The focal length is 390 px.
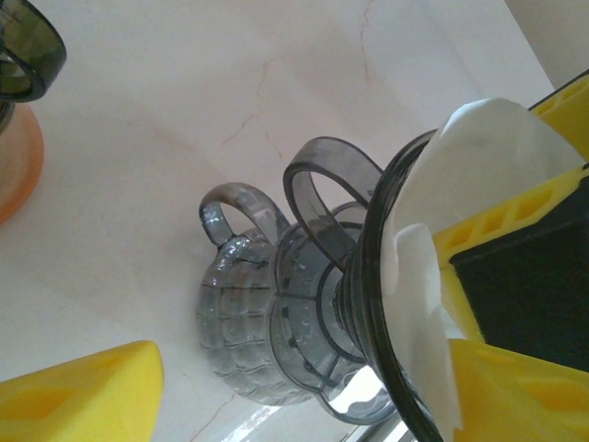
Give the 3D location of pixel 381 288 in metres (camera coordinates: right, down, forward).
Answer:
(0.021, 0.016, 0.093)

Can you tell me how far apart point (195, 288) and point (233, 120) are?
124mm

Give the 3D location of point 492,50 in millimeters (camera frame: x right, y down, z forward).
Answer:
(247, -212, 477)

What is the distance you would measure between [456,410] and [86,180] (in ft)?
0.731

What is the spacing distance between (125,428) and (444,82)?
433 millimetres

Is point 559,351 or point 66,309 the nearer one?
point 559,351

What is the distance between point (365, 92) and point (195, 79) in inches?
6.19

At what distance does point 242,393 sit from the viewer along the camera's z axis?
0.734ft

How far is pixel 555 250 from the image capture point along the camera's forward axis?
8.4cm

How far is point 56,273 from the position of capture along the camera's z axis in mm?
209

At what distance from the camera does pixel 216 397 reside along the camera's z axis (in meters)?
0.232

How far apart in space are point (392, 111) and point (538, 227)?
300mm

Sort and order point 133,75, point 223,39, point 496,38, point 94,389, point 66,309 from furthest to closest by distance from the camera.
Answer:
point 496,38 → point 223,39 → point 133,75 → point 66,309 → point 94,389

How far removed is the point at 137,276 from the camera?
0.747ft

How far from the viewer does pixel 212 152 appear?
0.269 m

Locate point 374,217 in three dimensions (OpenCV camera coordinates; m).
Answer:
(0.020, -0.001, 0.099)

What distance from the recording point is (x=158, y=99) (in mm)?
260

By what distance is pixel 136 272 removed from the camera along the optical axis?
22.8 centimetres

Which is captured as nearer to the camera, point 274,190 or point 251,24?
point 274,190

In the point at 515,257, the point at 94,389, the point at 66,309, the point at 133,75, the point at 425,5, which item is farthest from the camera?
the point at 425,5

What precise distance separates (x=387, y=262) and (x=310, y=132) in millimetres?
234

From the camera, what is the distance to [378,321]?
9.2 centimetres

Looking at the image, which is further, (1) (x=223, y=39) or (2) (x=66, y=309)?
(1) (x=223, y=39)
